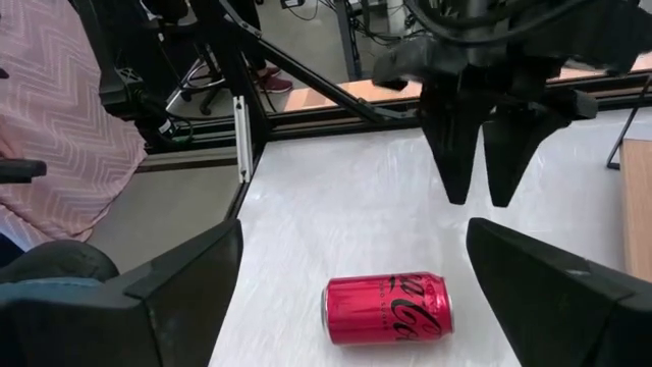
Would a 10 centimetres slot accommodate the red can widthwise? Yes.
Please tell me the depth of the red can as seen from the camera. No need to be exact. About 31 centimetres.
how long is the red can actually, not in the image
No need to be exact. Roughly 12 centimetres.
